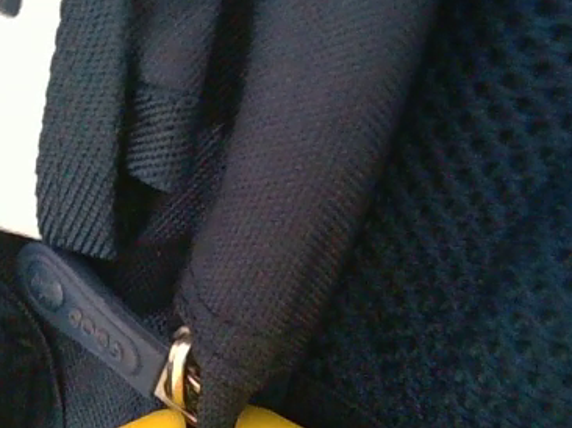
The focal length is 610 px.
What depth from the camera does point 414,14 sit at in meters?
0.071

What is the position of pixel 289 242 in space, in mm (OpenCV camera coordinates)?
(0, 4, 76)

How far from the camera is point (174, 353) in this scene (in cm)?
9.0

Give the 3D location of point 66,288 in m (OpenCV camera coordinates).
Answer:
(-0.035, 0.012, 0.095)

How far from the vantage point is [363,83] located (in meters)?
0.071

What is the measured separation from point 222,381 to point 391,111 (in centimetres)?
4.1

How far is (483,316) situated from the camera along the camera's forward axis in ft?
0.298

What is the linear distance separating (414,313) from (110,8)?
0.062 meters

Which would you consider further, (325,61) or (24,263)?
(24,263)

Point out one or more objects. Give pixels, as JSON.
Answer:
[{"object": "small metal zip ring", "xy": [178, 375]}]

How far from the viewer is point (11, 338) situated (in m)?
0.104

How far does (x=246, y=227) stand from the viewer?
76mm

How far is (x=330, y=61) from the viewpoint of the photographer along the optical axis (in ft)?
0.232

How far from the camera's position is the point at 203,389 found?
0.270ft

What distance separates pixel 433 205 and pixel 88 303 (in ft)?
0.179

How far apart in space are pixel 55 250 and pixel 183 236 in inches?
0.82
